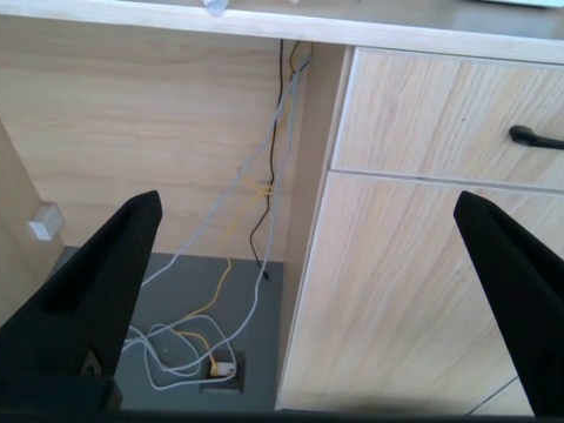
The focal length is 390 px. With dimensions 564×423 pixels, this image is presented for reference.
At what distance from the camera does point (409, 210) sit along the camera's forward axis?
16.81 inches

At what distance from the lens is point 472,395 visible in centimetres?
77.8

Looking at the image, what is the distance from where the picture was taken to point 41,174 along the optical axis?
1087 mm

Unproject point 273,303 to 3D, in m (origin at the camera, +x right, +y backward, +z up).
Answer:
(-0.026, -1.179, -0.277)

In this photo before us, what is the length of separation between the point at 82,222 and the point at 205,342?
0.525m

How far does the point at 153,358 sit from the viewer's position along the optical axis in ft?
3.478

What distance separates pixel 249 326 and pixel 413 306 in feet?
2.178

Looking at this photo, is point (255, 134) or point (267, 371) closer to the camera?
point (255, 134)

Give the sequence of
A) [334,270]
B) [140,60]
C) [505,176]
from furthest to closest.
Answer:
1. [140,60]
2. [334,270]
3. [505,176]

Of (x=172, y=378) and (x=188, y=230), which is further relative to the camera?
(x=188, y=230)

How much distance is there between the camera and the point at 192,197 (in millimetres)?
1108

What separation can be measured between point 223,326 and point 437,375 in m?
0.606

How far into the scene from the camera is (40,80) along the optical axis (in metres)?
0.891

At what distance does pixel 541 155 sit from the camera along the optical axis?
369 millimetres

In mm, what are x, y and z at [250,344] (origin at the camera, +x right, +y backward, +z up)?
(-86, -1097, -372)

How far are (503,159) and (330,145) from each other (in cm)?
16.1

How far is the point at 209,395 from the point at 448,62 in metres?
0.965

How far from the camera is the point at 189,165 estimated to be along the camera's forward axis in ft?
3.374

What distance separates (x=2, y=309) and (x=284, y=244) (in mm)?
767

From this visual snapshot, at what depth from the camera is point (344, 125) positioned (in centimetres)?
35.5

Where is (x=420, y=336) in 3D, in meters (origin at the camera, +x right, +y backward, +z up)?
(0.217, -0.623, -0.198)

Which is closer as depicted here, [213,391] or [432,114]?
[432,114]

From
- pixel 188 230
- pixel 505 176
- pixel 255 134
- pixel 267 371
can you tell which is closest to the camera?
pixel 505 176
